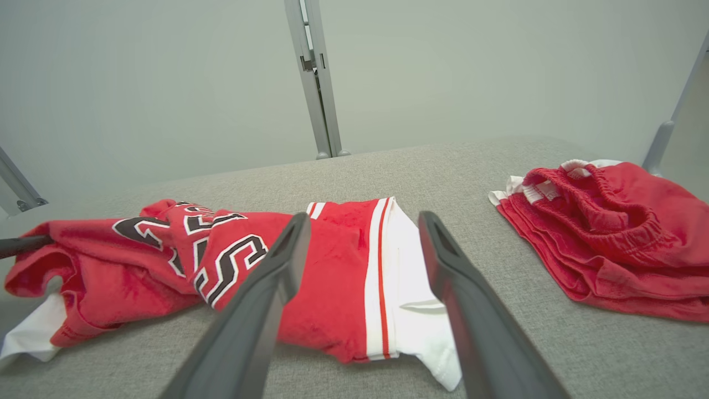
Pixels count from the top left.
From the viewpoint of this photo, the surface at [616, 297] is 18.1 cm away.
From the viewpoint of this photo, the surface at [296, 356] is 18.9 cm away.
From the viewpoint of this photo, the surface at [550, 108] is 76.7 cm away.
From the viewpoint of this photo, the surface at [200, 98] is 74.0 cm away.
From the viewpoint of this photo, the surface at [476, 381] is 6.0 cm away.
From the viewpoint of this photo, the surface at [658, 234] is 17.7 cm away.
